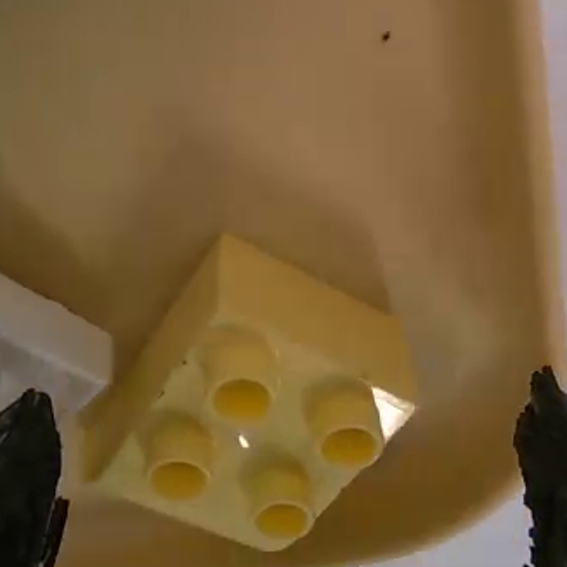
In gripper coordinates, the vertical delta from the gripper's pointing axis to the small yellow block at (290,401) is 0.5 centimeters up.
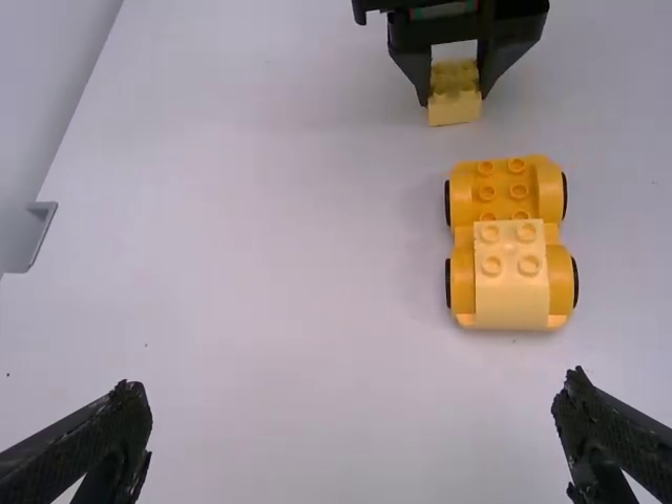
In gripper coordinates, the vertical delta from the gripper's pointing axis to the yellow block at (454,93) is 5.2 centimeters up.
